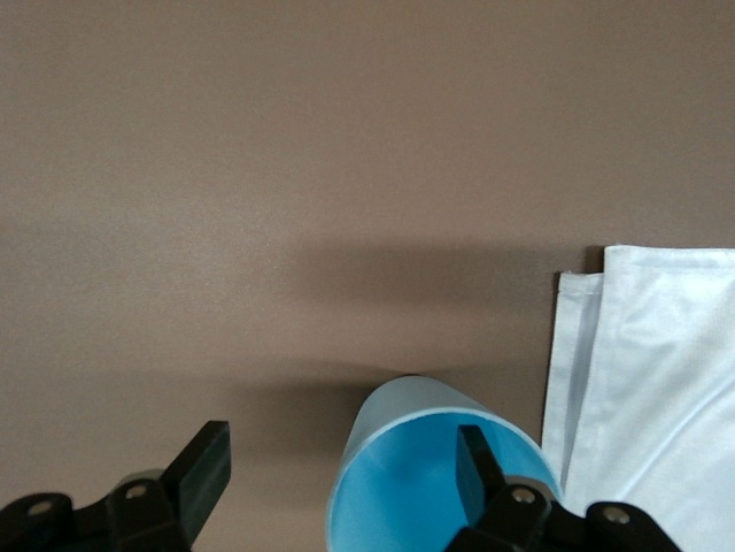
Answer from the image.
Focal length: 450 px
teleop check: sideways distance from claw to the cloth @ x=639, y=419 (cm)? I'd say 14.6 cm to the right.
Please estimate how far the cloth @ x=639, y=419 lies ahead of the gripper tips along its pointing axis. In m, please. Approximately 0.059 m.
